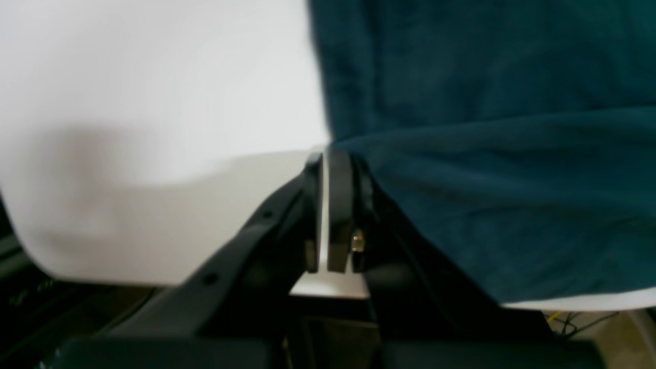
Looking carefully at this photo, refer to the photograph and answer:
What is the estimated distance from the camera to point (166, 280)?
20.5 centimetres

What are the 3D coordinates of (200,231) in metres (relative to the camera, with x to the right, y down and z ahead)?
(-0.085, 0.028, 0.177)

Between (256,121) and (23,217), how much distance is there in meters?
0.28

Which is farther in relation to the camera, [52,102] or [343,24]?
[52,102]

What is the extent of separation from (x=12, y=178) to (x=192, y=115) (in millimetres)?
225

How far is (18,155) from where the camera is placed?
0.22 m

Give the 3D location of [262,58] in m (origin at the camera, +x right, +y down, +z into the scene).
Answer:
(-0.033, -0.059, 0.128)

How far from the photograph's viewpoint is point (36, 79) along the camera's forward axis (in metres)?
0.19

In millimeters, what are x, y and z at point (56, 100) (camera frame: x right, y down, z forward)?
(-190, -60, 187)

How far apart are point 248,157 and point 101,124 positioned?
11.3 cm

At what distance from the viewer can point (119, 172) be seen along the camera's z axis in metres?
0.19

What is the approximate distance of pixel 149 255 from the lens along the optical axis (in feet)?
0.66

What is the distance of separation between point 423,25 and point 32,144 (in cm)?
29.0

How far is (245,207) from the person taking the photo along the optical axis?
159 mm

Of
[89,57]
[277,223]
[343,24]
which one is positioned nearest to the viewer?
[277,223]

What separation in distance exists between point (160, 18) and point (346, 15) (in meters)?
0.10

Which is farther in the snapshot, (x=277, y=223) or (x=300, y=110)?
(x=300, y=110)

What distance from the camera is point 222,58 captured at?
5.31 inches

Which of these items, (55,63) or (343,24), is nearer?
(343,24)

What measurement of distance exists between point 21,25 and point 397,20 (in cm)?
24.5

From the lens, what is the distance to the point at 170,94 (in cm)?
15.2

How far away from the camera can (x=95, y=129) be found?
182 millimetres

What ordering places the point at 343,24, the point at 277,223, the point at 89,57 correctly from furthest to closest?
the point at 89,57 > the point at 343,24 > the point at 277,223
